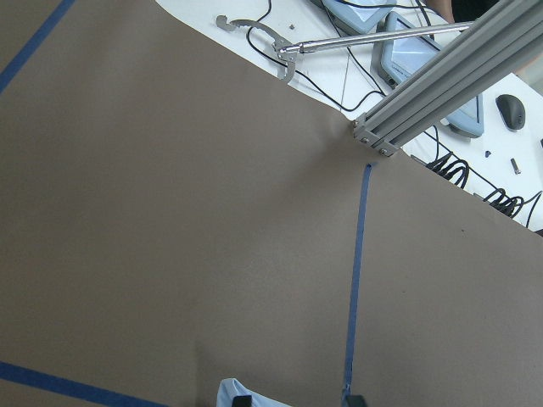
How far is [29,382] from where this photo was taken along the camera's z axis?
27.2cm

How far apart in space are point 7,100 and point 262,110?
0.261 meters

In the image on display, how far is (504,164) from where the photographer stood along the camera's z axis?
0.948m

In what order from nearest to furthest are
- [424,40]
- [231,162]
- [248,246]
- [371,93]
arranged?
[248,246], [231,162], [371,93], [424,40]

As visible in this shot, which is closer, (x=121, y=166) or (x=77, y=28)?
(x=121, y=166)

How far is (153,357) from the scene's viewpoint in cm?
31.7

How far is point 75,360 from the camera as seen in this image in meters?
0.290

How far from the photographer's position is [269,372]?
0.360 meters

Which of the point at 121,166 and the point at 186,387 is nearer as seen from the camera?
the point at 186,387

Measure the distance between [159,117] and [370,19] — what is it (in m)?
0.624

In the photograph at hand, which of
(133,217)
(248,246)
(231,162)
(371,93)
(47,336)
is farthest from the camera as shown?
(371,93)

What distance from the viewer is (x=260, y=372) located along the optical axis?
1.167 feet

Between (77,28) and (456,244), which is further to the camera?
(456,244)

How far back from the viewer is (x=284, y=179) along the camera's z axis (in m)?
0.457

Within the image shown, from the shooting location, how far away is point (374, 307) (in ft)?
1.470

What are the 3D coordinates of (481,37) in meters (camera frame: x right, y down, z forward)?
(0.206, -0.166, 0.387)

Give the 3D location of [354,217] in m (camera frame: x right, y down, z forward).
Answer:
(0.101, 0.014, 0.487)

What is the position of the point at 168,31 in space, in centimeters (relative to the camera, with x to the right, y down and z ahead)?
(-12.0, -20.1, 45.6)

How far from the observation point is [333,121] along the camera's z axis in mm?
534

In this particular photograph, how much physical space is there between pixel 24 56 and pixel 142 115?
11.4cm

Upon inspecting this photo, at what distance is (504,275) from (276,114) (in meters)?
0.423

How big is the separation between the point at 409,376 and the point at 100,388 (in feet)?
1.040

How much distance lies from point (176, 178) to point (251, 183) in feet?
0.272
